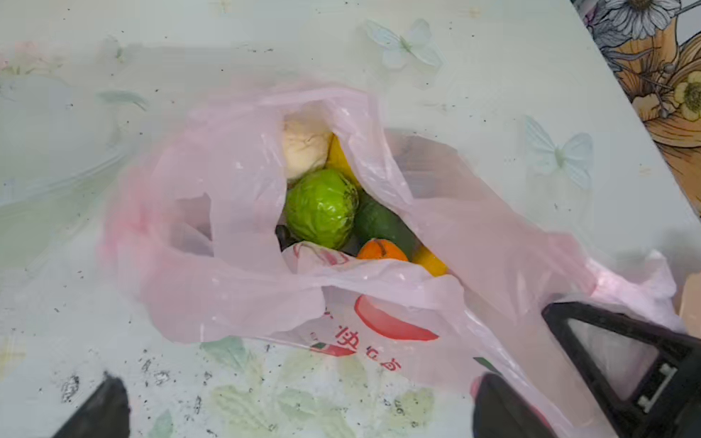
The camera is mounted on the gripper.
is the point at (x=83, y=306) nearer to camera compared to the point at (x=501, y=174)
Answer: yes
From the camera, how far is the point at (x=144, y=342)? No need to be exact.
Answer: 16 inches
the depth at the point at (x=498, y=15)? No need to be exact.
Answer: 28 inches
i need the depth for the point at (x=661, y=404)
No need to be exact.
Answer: 11 inches
